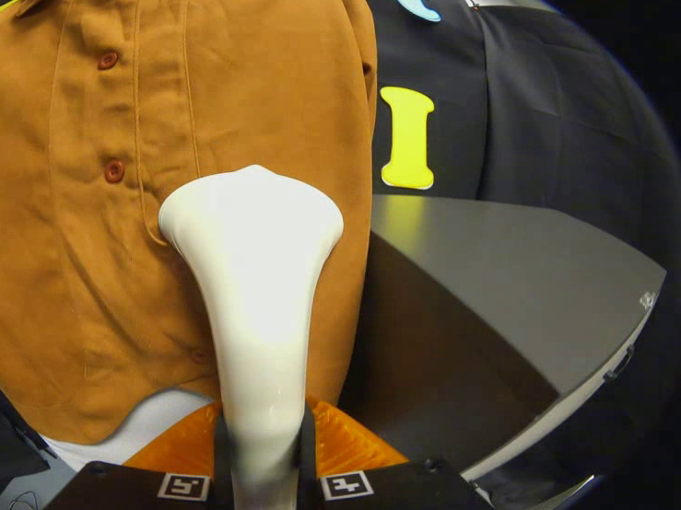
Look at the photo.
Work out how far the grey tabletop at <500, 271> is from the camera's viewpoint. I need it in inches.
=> Looks like 7.0 in.
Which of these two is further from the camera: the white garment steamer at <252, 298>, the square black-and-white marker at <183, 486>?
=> The white garment steamer is the farther one.
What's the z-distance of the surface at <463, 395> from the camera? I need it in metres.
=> Around 0.126 m.
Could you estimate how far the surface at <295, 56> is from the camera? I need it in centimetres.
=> 16.2 cm from the camera.
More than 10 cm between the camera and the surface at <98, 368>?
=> Yes
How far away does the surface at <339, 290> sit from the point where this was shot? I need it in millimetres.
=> Somewhere near 212 mm.
